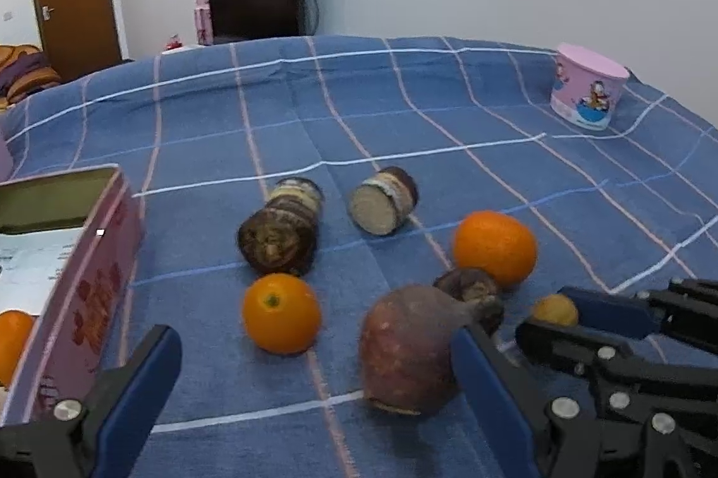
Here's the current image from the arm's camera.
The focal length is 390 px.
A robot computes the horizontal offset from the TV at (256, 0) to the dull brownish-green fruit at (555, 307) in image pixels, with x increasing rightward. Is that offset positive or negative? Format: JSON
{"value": "positive"}
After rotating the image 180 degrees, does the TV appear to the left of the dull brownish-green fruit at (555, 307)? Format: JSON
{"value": "no"}
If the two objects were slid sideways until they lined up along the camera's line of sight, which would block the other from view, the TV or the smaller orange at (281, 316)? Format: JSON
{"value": "the smaller orange"}
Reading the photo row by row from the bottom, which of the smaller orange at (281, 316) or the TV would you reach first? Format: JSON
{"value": "the smaller orange"}
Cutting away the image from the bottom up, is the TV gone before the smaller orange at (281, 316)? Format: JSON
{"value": "no"}
